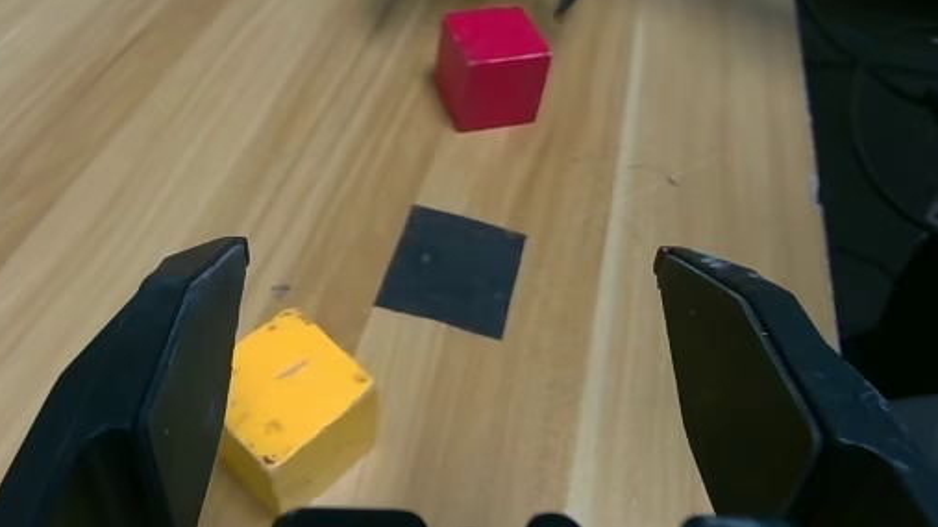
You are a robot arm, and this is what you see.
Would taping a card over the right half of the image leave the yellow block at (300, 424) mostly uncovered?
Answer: yes
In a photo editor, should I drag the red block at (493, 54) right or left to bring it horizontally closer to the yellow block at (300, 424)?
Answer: left
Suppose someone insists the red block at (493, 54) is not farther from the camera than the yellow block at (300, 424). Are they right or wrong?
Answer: wrong
